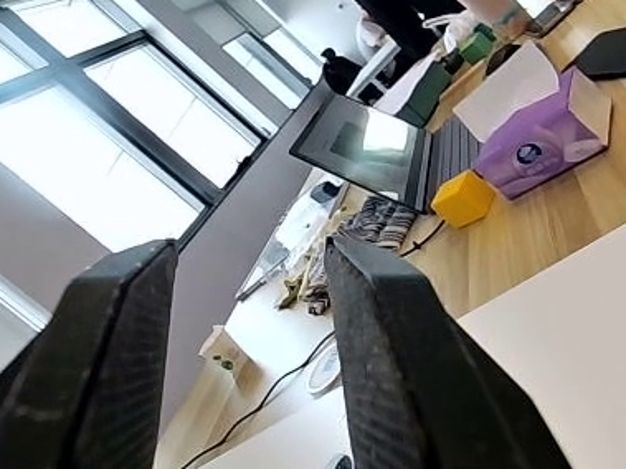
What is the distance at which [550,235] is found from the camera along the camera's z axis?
0.522 meters

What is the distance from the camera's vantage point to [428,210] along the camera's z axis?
2.632ft

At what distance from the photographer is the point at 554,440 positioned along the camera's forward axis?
0.208 feet

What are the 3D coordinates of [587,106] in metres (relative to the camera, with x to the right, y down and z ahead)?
(0.281, -0.133, 0.569)

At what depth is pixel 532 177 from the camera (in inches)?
23.68

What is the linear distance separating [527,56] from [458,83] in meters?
0.660

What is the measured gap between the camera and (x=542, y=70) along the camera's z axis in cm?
61.0

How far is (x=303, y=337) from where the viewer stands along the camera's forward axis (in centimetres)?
86.1

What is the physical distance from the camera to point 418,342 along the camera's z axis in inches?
2.64

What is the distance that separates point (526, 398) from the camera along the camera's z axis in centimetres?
6.5

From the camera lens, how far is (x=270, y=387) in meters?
0.811

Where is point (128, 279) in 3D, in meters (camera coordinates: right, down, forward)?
(-0.027, 0.007, 0.071)

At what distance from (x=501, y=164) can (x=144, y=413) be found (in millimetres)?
595

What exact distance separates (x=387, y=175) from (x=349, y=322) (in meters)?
0.851

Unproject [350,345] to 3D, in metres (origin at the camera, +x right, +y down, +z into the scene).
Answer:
(0.006, 0.018, 0.084)

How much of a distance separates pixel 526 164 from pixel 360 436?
575 mm

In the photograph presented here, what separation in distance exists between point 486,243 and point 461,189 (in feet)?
0.290

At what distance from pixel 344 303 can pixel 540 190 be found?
1.859 feet
